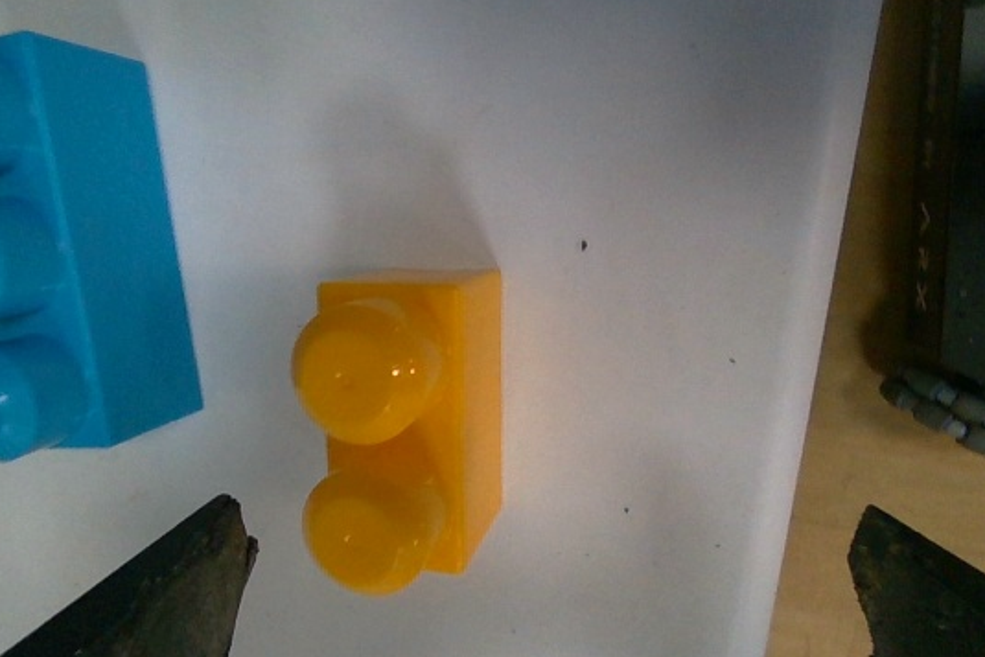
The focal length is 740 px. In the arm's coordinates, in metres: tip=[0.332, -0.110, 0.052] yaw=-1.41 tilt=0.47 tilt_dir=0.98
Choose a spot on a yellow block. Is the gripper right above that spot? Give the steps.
Yellow block: pixel (407, 422)
Spot straight below the gripper: (624, 405)
Gap right in the picture: about -0.032 m
Gap up in the picture: about 0.005 m (as if seen from straight overhead; perspective puts the point's pixel below the landing spot)
Picture right, in the arm's axes = (cos(yaw), sin(yaw)) = (cos(-1.41), sin(-1.41)) = (0.160, -0.987)
Picture up, in the arm's axes = (-sin(yaw), cos(yaw)) = (0.987, 0.160)
Move = gap right * picture right + gap up * picture up = -0.032 * (0.160, -0.987) + 0.005 * (0.987, 0.160) = (0.000, 0.032) m
Target = tip + move = (0.332, -0.110) + (0.000, 0.032) = (0.332, -0.078) m
Distance to move = sqrt(0.000^2 + 0.032^2) = 0.032 m
Lined up (within 0.02 m)? 0.032 >= 0.02, so no
